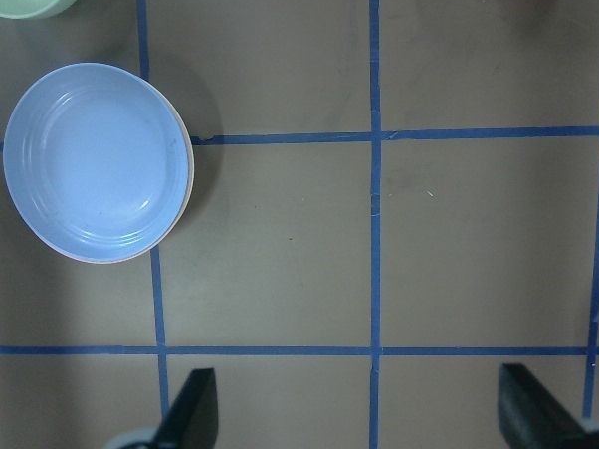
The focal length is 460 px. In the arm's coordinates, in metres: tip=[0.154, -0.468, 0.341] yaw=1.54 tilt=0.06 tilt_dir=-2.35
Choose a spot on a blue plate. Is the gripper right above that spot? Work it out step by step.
Blue plate: at (98, 150)
Going straight down, the gripper lands at: (347, 241)
Offset right in the image ≈ -0.266 m
Offset up in the image ≈ 0.105 m
Image right, in the arm's axes = (cos(yaw), sin(yaw)) = (cos(1.54), sin(1.54)) = (0.031, 1.000)
Image up, in the arm's axes = (-sin(yaw), cos(yaw)) = (-1.000, 0.031)
Move = offset right × image right + offset up × image up = -0.266 × (0.031, 1.000) + 0.105 × (-1.000, 0.031) = (-0.113, -0.263) m
Goal = tip + move = (0.154, -0.468) + (-0.113, -0.263) = (0.041, -0.731) m
Length of the move = √((-0.113)² + (-0.263)²) = 0.286 m
Lined up (within 0.02 m)? 0.286 ≥ 0.02, so no
